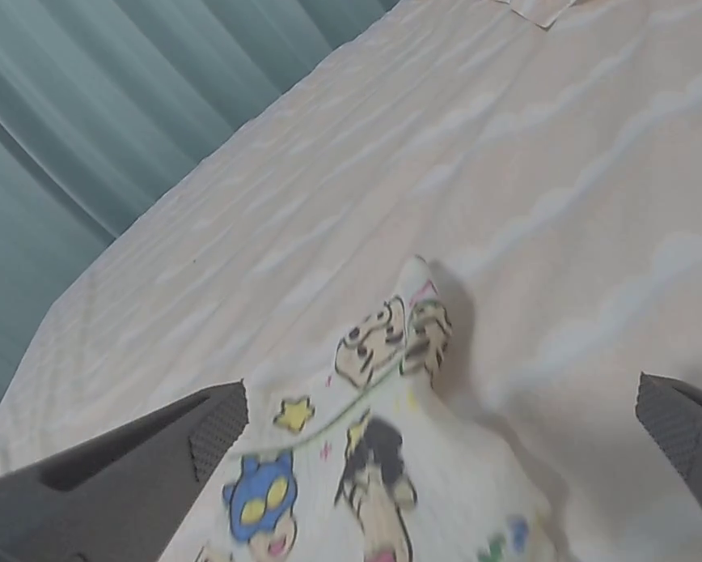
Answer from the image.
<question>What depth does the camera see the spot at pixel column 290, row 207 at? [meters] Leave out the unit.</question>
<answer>0.435</answer>
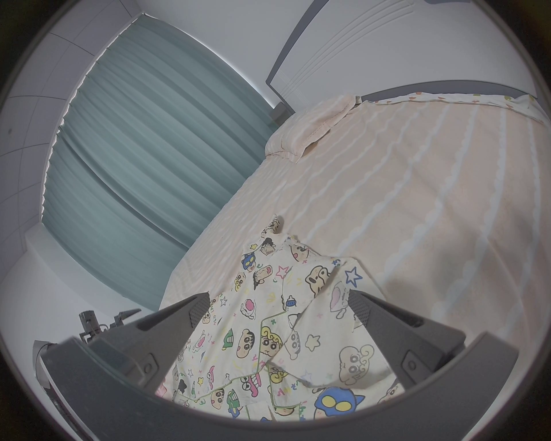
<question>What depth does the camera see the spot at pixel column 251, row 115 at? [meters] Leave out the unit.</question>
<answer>1.256</answer>
